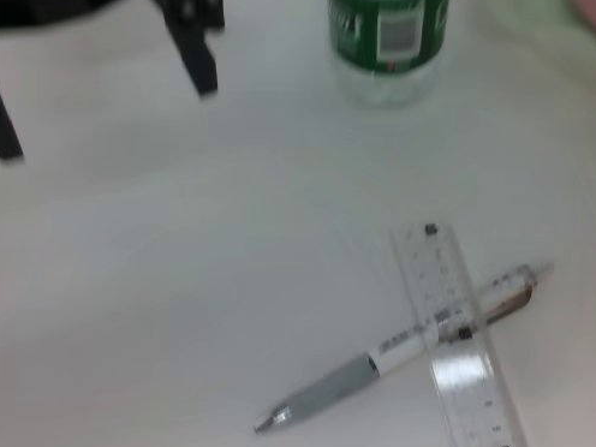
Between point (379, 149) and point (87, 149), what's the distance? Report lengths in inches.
5.9
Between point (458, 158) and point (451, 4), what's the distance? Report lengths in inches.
4.3
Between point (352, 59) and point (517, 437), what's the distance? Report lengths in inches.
7.4
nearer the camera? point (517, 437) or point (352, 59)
point (517, 437)
